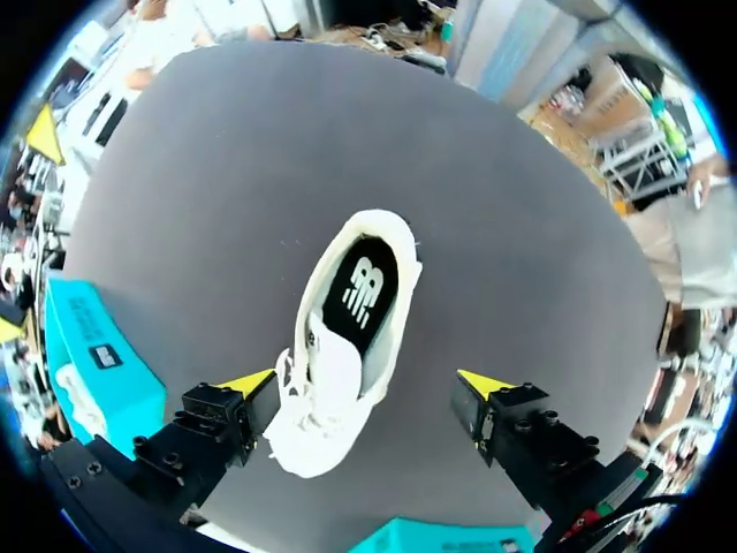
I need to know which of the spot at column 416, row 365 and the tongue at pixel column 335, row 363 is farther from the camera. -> The spot at column 416, row 365
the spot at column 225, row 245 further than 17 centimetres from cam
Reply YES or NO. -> YES
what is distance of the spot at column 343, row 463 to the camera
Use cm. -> 25.1 centimetres
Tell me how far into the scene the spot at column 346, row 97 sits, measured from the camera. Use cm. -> 27.3 centimetres
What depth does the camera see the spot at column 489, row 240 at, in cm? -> 26.2 centimetres
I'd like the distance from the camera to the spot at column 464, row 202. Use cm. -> 26.4 centimetres
